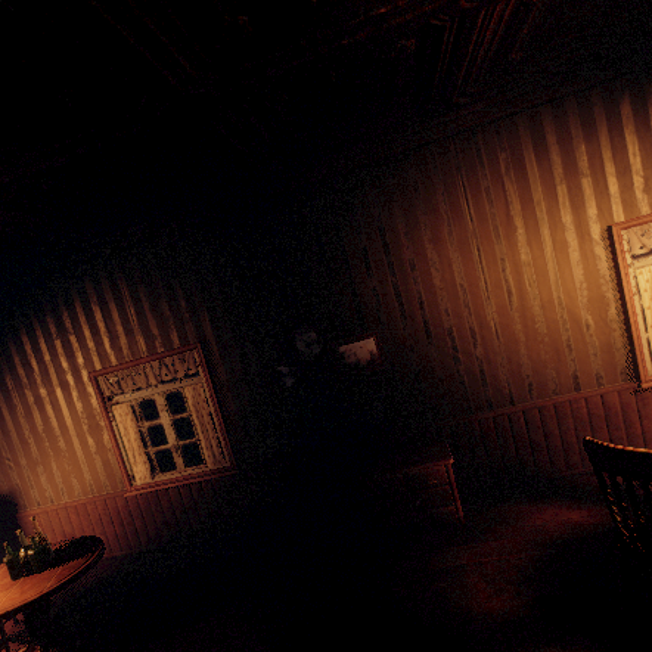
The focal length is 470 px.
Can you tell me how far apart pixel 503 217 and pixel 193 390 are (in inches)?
154

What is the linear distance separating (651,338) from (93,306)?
6187mm

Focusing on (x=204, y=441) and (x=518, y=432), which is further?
(x=204, y=441)

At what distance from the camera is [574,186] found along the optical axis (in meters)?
5.01

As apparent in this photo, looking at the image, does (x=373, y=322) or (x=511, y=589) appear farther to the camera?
(x=373, y=322)

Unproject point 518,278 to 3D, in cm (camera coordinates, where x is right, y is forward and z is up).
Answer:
(198, 512, 46)

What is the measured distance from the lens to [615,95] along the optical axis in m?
4.93

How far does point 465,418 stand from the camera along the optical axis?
17.2 ft

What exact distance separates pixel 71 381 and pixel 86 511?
1.76m

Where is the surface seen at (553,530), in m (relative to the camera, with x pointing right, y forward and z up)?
(2.01, 4.12, -1.83)

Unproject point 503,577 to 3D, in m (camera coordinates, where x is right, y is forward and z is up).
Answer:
(1.40, 3.62, -2.00)

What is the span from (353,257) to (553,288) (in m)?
2.09

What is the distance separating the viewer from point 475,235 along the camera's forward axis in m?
5.15

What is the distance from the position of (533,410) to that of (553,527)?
4.30 ft

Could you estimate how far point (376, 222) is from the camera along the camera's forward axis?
5.27 meters

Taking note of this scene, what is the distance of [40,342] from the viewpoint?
587 centimetres

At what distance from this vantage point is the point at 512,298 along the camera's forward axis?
16.8 feet

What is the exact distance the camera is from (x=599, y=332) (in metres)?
5.05

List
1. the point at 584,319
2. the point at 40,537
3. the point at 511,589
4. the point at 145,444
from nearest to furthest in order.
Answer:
1. the point at 511,589
2. the point at 40,537
3. the point at 584,319
4. the point at 145,444

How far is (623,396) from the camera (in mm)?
5004

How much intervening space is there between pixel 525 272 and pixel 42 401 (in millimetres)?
6047

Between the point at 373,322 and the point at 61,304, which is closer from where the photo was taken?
the point at 373,322

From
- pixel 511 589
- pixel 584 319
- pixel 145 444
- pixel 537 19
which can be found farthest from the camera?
pixel 145 444
